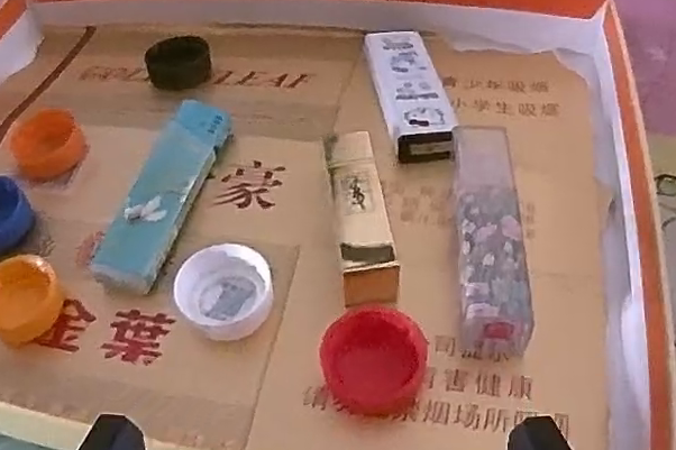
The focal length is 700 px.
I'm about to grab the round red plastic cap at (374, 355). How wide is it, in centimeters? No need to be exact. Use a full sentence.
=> The round red plastic cap at (374, 355) is approximately 3 cm in width.
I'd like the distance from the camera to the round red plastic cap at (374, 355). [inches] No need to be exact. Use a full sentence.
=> The range from the camera to the round red plastic cap at (374, 355) is 8 in.
